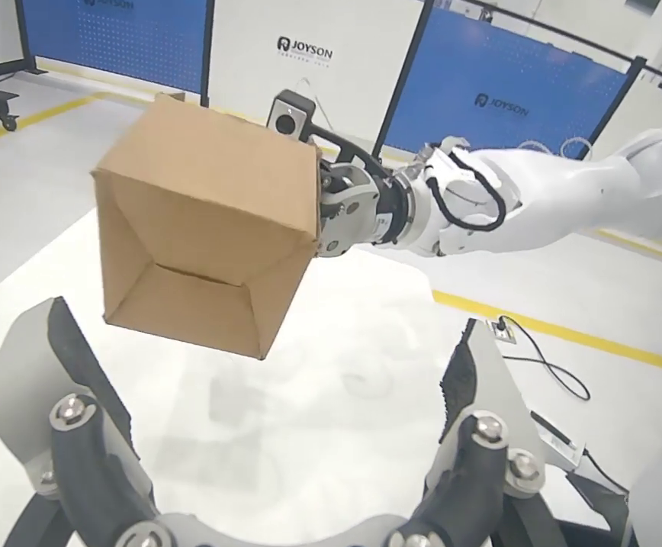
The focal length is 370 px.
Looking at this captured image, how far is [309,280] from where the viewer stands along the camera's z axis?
588mm

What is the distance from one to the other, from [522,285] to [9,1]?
4114 mm

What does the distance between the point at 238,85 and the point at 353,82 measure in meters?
0.88

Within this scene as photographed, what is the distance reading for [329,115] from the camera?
2933 millimetres

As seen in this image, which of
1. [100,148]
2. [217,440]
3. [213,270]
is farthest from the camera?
[100,148]

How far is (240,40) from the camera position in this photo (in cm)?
267.0

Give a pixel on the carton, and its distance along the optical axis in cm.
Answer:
[209, 204], 11.9 cm

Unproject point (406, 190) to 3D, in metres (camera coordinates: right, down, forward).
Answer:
(0.063, -0.069, 0.322)

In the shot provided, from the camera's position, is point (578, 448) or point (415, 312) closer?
point (415, 312)

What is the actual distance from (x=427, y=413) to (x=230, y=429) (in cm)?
24.5

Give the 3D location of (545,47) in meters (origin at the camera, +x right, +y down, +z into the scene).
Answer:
(1.417, -1.491, 2.618)

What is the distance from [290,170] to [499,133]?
3.25m

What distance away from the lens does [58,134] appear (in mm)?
2045

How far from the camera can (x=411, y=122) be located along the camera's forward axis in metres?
2.94

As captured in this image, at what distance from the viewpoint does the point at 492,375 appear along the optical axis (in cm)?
10.9

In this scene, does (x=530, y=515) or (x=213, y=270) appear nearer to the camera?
(x=530, y=515)

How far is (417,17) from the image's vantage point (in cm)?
254.2

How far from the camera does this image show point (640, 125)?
2.92 meters
